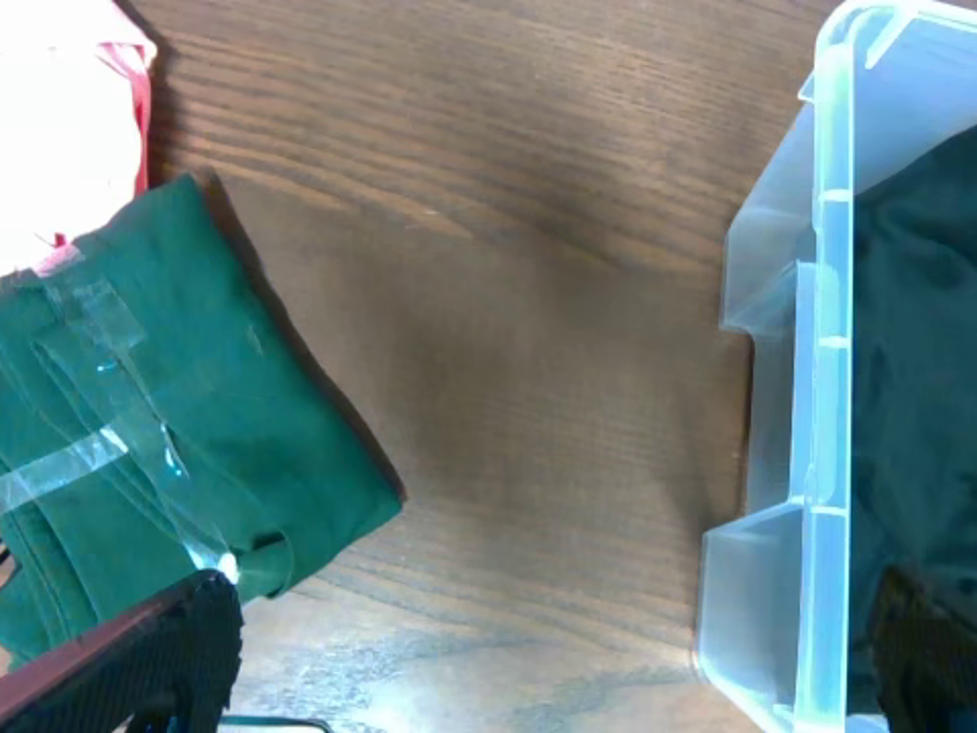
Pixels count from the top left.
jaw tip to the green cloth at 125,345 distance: 8.9 inches
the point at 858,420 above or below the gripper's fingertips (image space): above
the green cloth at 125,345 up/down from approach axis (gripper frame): 1.2 inches down
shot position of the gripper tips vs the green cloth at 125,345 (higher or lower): lower
